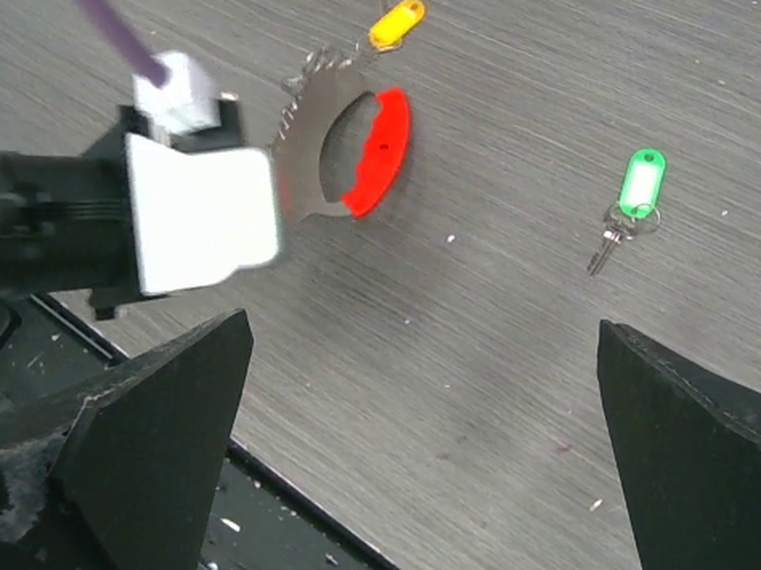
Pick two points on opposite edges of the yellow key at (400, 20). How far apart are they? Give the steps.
True span ≈ 5.1 cm
Edge pixels: (374, 48), (421, 0)
Span in the image = sqrt((421 - 374)^2 + (48 - 0)^2) = 67 px
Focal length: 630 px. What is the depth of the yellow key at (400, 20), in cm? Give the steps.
Distance from the camera = focal length * true span / span in the image = 630 * 5.1 / 67 = 48.0 cm
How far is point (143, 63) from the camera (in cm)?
18.5
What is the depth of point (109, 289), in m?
0.273
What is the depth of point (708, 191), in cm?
39.5
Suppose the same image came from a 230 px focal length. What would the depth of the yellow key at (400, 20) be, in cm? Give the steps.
Distance from the camera = focal length * true span / span in the image = 230 * 5.1 / 67 = 17.5 cm
